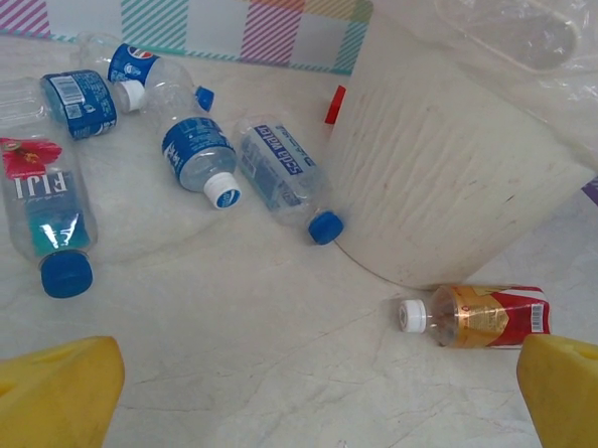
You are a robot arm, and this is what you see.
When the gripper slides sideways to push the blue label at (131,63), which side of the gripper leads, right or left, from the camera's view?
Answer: left
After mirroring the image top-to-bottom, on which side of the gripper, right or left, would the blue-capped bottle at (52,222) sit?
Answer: left
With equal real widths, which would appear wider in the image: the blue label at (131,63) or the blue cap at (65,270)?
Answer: the blue cap
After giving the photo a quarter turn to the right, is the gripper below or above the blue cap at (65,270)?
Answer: below
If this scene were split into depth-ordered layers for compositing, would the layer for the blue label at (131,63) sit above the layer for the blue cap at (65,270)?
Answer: no
